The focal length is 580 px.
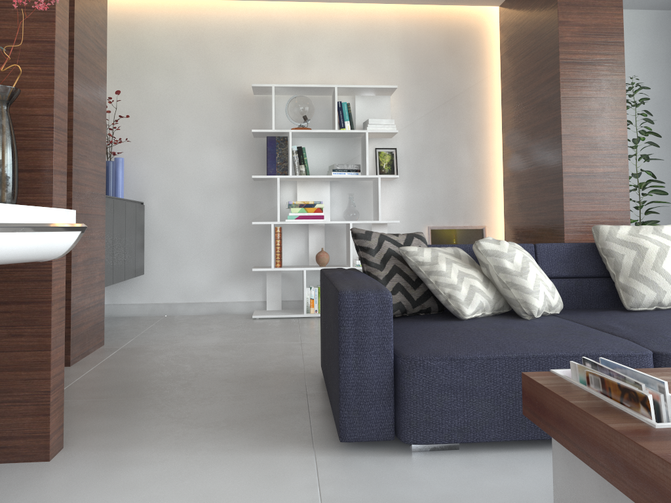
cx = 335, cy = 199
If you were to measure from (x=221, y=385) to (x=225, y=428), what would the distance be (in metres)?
0.56

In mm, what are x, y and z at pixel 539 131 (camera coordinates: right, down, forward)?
(1456, -489, 4129)

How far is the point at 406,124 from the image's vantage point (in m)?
4.91

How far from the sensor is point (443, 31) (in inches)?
196

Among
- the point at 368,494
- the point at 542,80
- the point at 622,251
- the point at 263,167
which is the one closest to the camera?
the point at 368,494

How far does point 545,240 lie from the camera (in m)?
4.04

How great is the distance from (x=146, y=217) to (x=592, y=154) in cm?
337

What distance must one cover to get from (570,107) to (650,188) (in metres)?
1.67

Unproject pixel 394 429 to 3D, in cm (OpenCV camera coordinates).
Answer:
(18, 71, 179)

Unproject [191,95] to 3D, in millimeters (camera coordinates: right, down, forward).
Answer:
(-1190, -856, 4768)

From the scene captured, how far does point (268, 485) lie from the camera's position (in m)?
1.56

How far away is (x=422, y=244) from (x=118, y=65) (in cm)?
329

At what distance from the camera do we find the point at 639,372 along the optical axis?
3.68 ft

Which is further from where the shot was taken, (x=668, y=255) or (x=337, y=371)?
(x=668, y=255)

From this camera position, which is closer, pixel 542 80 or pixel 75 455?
pixel 75 455

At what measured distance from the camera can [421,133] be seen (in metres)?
4.92

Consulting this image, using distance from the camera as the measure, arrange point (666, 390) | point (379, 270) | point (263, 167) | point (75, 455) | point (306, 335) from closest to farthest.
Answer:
point (666, 390) < point (75, 455) < point (379, 270) < point (306, 335) < point (263, 167)

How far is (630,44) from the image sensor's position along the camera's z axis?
498cm

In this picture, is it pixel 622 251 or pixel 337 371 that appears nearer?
pixel 337 371

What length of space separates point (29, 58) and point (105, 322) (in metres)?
2.99

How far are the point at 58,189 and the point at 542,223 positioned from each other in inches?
129

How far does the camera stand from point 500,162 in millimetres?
4961

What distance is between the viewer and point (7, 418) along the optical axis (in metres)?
1.73
